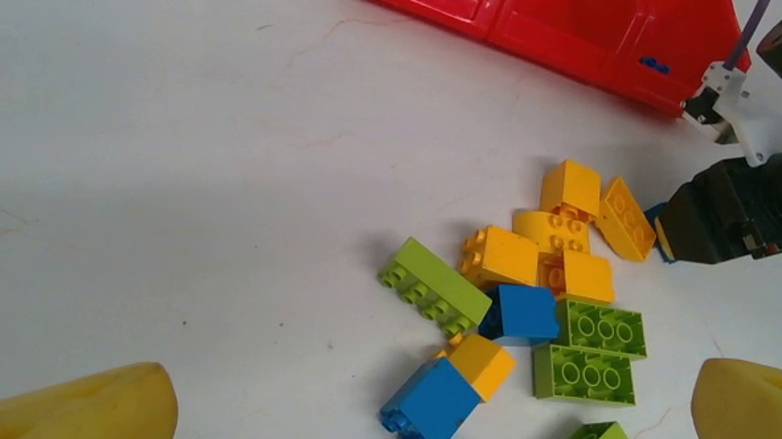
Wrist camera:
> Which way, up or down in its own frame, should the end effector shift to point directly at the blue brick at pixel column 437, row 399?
Down.
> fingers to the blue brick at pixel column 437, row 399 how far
Approx. 19.5 cm.
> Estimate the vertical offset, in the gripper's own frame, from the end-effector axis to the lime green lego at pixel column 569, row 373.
17.4 cm down.
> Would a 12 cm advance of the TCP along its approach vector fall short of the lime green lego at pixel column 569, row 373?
Yes.
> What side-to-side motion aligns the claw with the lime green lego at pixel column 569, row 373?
9.0 cm right.
